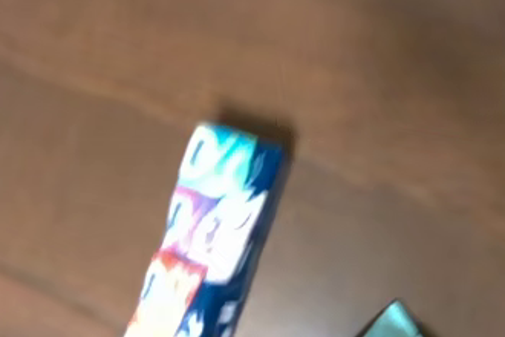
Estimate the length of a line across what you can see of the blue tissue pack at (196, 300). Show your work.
Actual size ≈ 8.2 cm
Edges: (144, 283), (238, 315)
Size in pixels = sqrt((238 - 144)^2 + (315 - 283)^2) = 99 px
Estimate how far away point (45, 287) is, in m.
0.466
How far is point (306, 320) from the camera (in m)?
0.421
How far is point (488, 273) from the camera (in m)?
0.400
